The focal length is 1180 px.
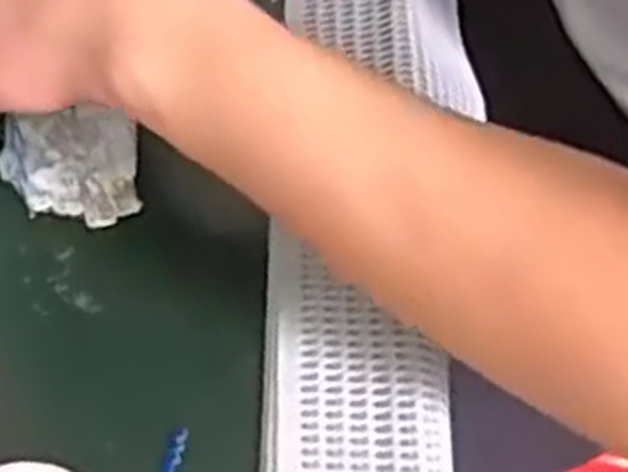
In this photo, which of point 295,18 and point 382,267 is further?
point 295,18

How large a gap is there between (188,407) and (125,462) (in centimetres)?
2.9

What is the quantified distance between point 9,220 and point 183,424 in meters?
0.105

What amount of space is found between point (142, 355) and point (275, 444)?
0.184 ft

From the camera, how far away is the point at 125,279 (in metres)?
0.424

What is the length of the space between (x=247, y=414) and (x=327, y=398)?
0.088 feet

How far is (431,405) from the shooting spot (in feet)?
1.301

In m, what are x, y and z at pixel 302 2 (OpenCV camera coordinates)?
(-0.005, -0.101, 0.511)

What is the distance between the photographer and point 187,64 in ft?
1.209

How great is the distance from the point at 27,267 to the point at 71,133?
2.44 inches

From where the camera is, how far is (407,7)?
0.511 meters

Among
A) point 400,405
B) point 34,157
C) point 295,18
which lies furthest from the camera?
point 295,18

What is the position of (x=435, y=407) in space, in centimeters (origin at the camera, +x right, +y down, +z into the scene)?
(3.8, 5.5, 39.6)

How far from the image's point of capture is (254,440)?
391 mm

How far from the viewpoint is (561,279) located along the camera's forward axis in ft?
1.135

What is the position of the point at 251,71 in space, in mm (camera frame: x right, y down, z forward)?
(-20, -51, 364)

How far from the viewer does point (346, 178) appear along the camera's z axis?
35.9 cm

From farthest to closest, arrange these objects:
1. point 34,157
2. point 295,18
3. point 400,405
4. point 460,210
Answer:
point 295,18 → point 34,157 → point 400,405 → point 460,210

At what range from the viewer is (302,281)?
424 mm

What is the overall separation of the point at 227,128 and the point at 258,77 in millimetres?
18

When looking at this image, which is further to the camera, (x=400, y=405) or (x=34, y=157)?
(x=34, y=157)

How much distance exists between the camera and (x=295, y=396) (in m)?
0.399
